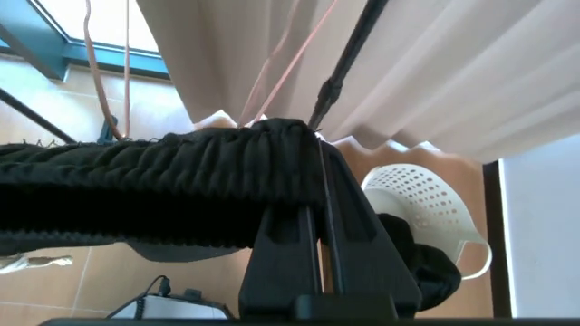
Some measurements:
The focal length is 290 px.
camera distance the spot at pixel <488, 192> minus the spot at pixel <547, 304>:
332mm
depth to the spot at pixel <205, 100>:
1154mm
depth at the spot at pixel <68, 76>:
1311mm
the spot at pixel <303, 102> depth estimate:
1085mm
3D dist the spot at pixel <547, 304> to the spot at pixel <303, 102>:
1154mm
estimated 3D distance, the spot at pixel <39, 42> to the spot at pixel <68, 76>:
183mm
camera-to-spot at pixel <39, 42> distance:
1151mm
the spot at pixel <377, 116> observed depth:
1137mm
